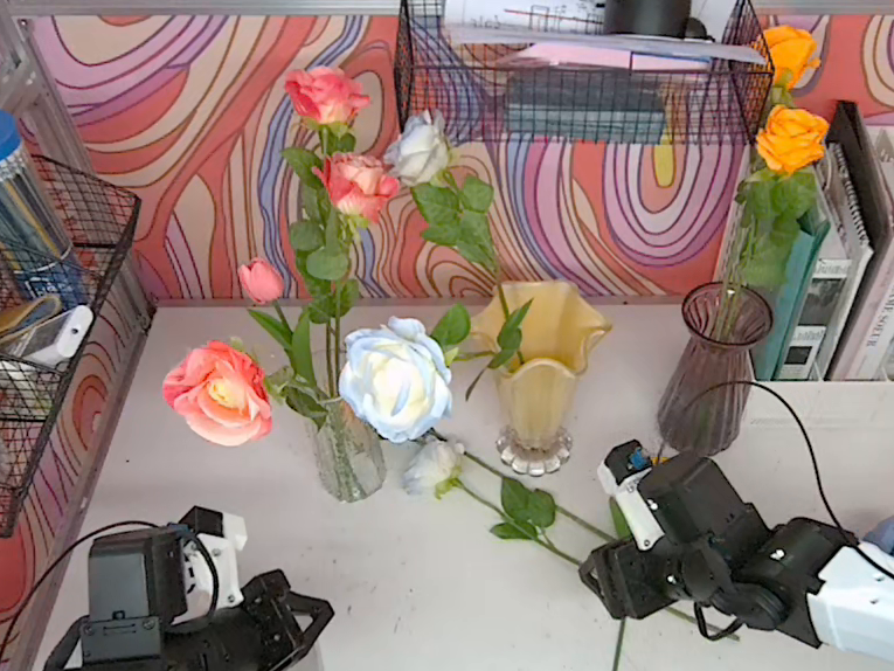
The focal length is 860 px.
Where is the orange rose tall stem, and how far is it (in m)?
(791, 67), 0.869 m
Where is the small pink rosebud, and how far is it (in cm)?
(264, 283), 82.1 cm
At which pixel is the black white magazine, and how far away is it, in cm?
(859, 170), 94.1 cm
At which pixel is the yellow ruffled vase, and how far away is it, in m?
(536, 398), 0.946 m
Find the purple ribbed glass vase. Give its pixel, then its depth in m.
(721, 325), 0.976 m
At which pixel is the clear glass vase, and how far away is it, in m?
(351, 458), 0.978 m
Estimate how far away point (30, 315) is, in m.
0.77
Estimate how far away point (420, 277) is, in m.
1.24
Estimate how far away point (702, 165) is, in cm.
110.9
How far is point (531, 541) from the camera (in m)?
0.98
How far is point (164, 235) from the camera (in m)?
1.18
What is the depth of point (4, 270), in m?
0.79
